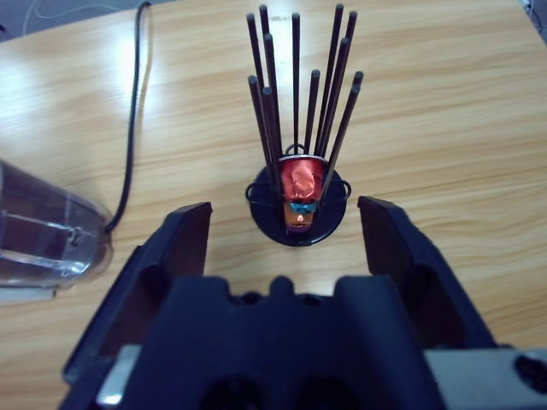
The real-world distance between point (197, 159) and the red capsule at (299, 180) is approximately 19.8 cm.
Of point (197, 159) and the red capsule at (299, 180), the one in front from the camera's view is the red capsule at (299, 180).
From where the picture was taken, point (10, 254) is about 18.1 cm away.
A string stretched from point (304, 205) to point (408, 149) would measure 20.4 cm.
